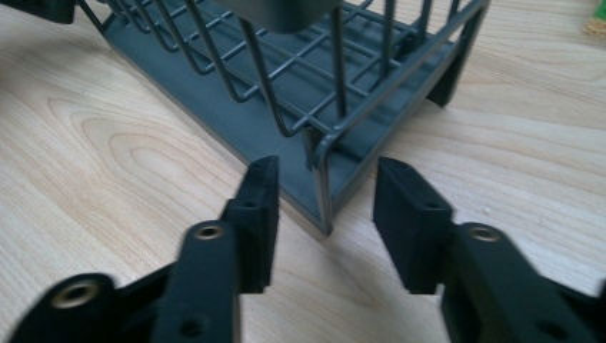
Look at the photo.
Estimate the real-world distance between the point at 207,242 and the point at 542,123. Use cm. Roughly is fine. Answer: My estimate is 16 cm.
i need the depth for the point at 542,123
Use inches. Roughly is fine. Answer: Maybe 6 in.
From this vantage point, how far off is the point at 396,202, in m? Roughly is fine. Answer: That's 0.08 m.
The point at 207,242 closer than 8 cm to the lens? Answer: Yes.
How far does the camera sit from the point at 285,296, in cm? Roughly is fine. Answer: The depth is 12 cm.
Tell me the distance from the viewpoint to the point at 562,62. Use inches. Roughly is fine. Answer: Somewhere near 7 in.
